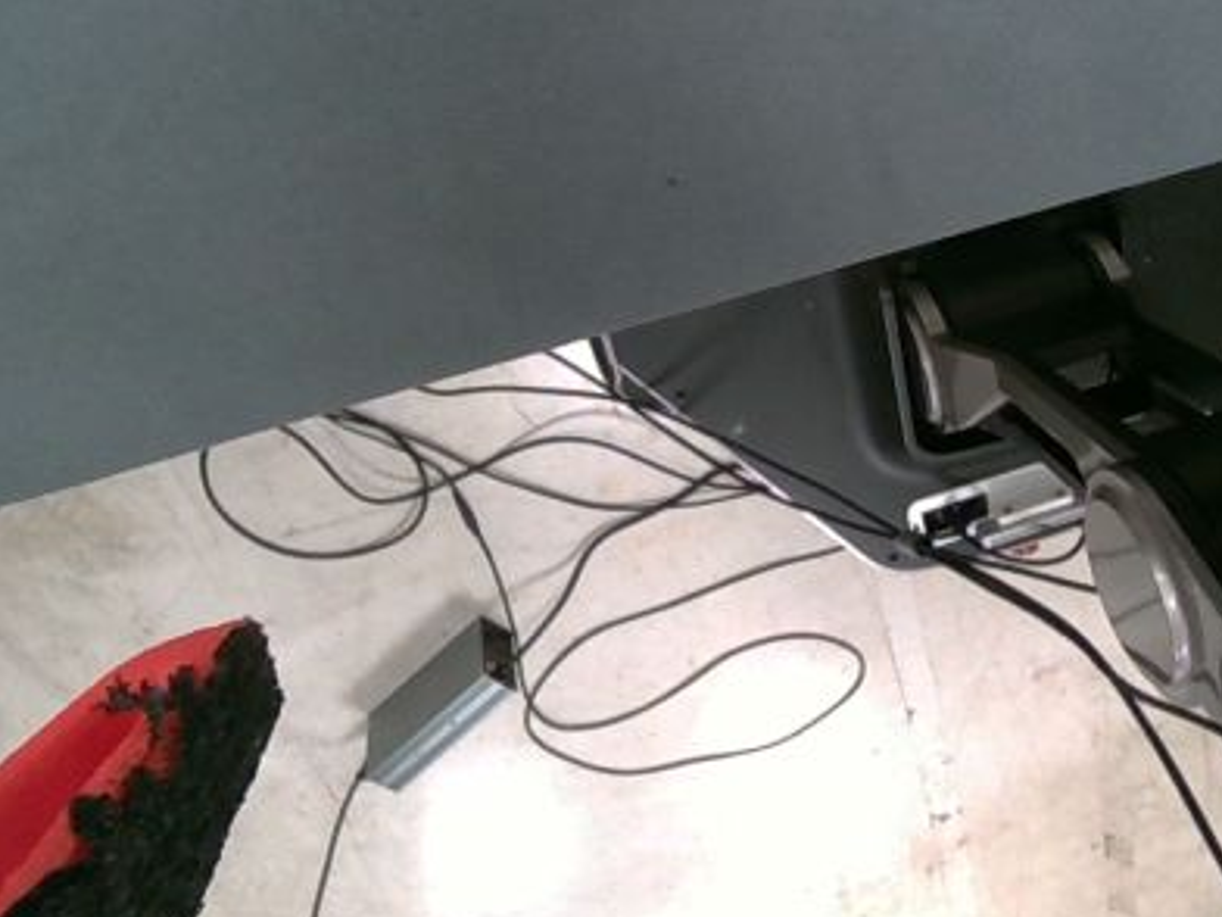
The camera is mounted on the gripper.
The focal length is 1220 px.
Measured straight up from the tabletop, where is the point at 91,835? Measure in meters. 0.181 m
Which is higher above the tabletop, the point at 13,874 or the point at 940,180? The point at 13,874
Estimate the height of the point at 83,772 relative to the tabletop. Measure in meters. 0.176 m
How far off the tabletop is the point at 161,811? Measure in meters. 0.176 m
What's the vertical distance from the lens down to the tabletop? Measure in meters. 0.233 m
